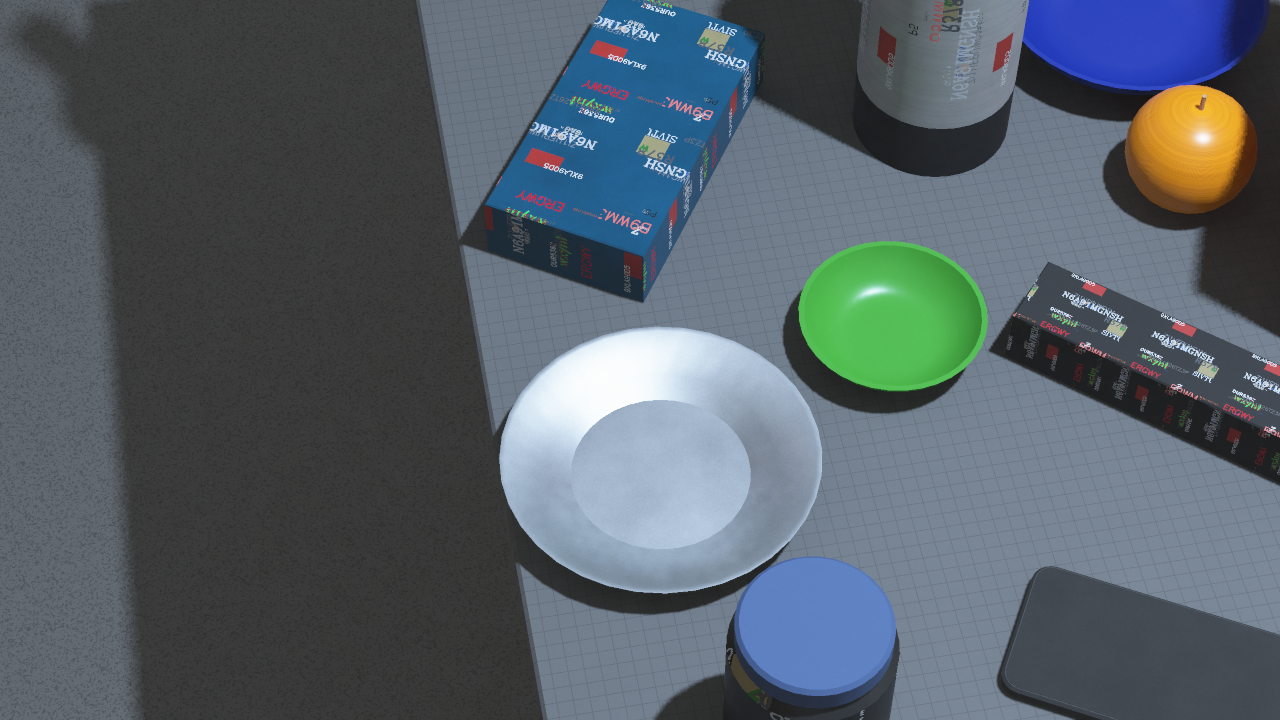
The distance between the lens and the jar located at (811, 645) is 4 ft.
From the viewpoint of this photo, the box located at (626, 145) is 5 ft away.
The distance from the camera to the point at (525, 261) comes out to 5 ft.
Comparing the plate located at (660, 459) with the point at (258, 638), the nearer to the camera is the plate located at (660, 459).
